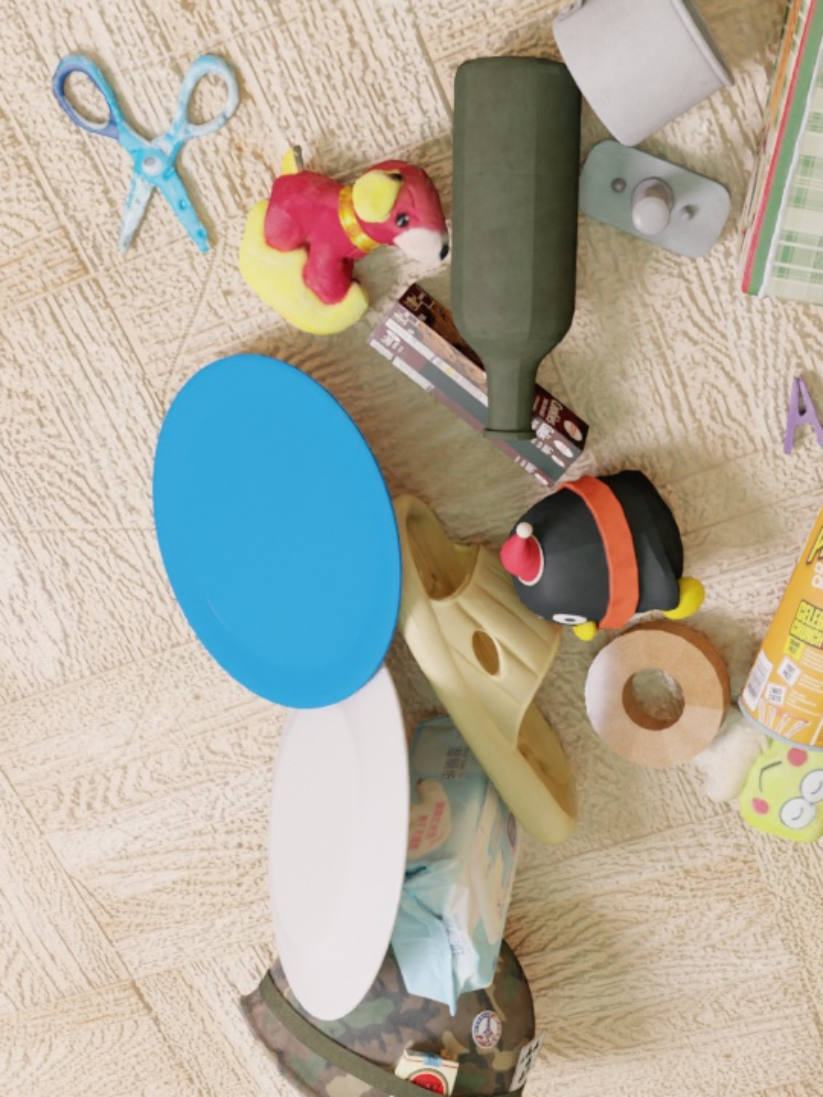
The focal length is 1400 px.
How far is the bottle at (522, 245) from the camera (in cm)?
78.9
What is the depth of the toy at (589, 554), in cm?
86.1
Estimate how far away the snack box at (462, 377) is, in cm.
85.4
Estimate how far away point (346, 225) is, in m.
0.790
